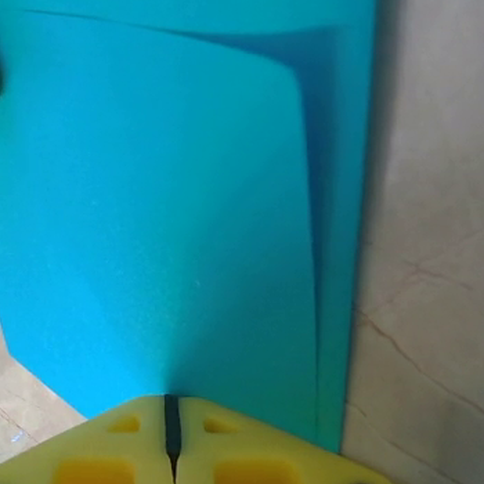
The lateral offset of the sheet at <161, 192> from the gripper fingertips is 0.1 inches left.
